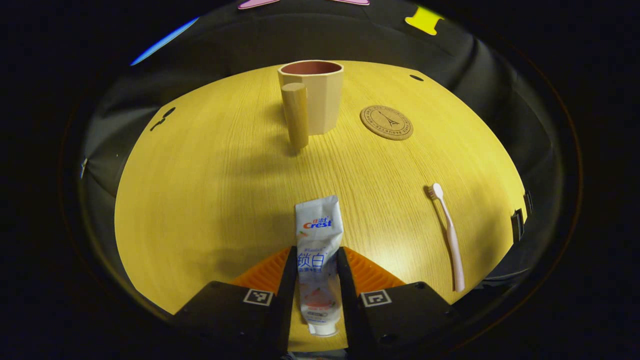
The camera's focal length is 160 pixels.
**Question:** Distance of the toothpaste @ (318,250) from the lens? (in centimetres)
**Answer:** Approximately 12 cm.

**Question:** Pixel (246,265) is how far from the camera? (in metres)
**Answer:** Approximately 0.13 m.

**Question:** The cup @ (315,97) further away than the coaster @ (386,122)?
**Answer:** No.

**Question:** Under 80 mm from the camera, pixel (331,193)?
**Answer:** No.

